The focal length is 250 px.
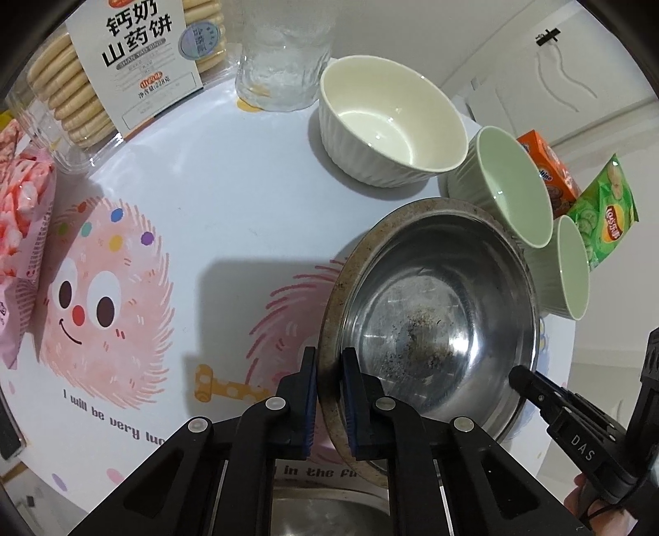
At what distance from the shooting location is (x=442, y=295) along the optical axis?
7.09 inches

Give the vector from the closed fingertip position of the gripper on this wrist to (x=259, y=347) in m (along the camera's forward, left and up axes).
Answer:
(0.026, 0.046, -0.002)

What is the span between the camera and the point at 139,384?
0.131m

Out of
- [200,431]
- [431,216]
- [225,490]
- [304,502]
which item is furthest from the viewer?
[304,502]

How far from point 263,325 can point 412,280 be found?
106mm

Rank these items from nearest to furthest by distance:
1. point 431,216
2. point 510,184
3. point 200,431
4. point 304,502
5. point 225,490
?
point 225,490 < point 200,431 < point 431,216 < point 304,502 < point 510,184

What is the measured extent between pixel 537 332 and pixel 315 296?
181mm

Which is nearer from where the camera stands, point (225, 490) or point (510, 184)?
point (225, 490)

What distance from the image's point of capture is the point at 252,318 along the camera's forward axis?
15.7cm

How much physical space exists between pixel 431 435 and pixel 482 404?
0.139 meters

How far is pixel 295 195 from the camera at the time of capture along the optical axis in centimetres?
16.9

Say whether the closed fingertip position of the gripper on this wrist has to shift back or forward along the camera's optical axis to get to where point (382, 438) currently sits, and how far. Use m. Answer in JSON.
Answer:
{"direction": "back", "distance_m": 0.064}

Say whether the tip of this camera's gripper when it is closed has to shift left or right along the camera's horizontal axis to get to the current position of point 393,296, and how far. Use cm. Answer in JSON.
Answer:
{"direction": "right", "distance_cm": 4.3}

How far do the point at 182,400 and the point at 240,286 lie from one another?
0.293 feet

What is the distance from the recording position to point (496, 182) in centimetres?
21.6

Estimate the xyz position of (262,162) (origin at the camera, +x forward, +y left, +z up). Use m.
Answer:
(0.165, 0.050, 0.093)

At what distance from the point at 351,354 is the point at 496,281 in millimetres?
140

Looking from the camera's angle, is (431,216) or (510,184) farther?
(510,184)

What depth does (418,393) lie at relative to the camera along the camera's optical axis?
0.559 feet

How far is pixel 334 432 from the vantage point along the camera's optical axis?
10.4 cm

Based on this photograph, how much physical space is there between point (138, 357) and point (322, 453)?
0.490ft

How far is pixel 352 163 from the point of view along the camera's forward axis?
15.4 centimetres

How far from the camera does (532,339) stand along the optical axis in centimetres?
15.5

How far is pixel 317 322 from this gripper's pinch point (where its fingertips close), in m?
0.040

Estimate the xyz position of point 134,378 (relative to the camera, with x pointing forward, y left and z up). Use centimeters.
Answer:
(13.0, 13.7, -6.2)

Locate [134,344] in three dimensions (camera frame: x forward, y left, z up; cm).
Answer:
(13.3, 13.5, -3.7)

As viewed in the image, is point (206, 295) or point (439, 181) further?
point (439, 181)
